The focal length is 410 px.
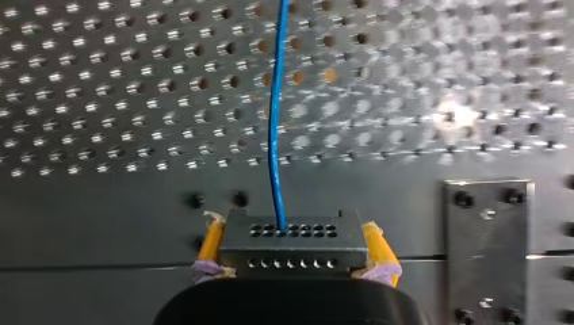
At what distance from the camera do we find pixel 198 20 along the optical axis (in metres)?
0.246

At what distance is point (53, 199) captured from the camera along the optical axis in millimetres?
275

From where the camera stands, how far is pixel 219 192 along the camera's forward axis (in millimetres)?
266

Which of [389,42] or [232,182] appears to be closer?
[389,42]

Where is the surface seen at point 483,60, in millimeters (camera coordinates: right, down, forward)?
(115, -67, 240)

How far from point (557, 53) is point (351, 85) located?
0.120 metres

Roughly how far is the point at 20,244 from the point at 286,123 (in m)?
0.203

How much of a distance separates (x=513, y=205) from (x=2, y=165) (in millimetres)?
330

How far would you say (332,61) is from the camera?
24.6 cm

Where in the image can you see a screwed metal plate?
(483,237)

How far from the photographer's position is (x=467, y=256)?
0.260 m

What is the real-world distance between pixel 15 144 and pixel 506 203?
31.7cm

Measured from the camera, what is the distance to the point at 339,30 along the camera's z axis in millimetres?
242

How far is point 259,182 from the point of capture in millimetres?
263

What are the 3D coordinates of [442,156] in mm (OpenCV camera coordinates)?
(95, -11, 253)

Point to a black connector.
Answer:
[291,239]

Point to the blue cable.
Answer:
(274, 136)

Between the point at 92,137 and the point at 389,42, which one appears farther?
the point at 92,137

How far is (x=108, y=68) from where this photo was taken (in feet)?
0.836
